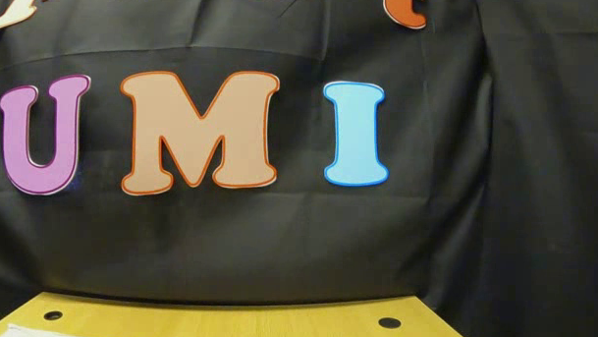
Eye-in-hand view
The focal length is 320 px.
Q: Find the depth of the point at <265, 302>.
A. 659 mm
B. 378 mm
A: A.
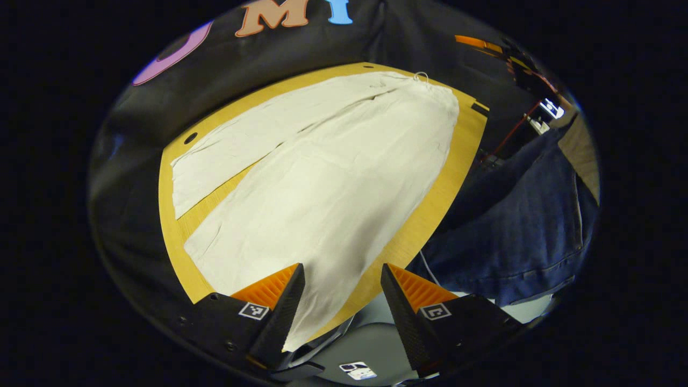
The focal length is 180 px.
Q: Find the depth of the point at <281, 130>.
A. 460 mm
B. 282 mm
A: B.
